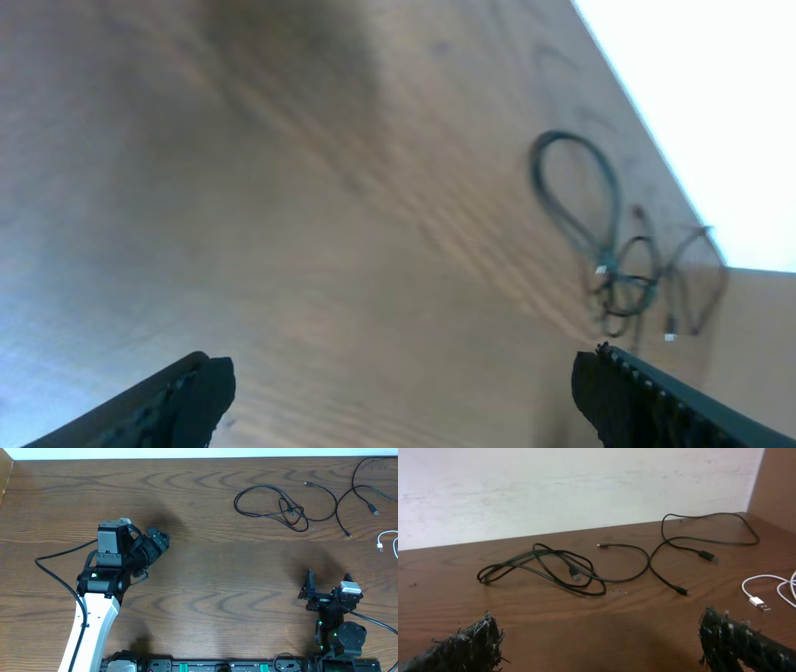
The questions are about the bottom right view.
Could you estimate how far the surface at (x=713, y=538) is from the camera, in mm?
about 507 mm
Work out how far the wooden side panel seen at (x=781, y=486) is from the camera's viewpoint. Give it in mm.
about 530 mm
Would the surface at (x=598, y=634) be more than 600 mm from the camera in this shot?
no
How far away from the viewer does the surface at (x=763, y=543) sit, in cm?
about 46.2 cm
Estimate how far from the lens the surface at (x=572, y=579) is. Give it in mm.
about 406 mm
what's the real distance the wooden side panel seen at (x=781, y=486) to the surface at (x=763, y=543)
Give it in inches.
about 7.9 in
